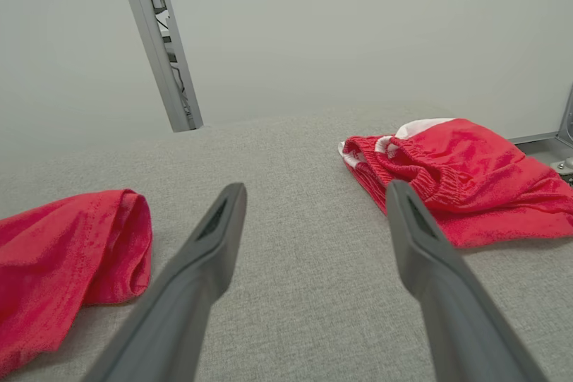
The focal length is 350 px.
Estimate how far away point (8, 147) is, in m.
0.70
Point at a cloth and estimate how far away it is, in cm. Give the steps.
Pixel: (495, 195)
Edges: (365, 137), (572, 235)
Size in pixels = √((572 - 365)² + (235 - 137)²) = 229 px
True size ≈ 17.4 cm
Depth = focal length · true size / size in pixels = 350 · 17.4 / 229 = 26.6 cm
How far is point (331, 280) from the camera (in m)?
0.23
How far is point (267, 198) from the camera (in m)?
0.31
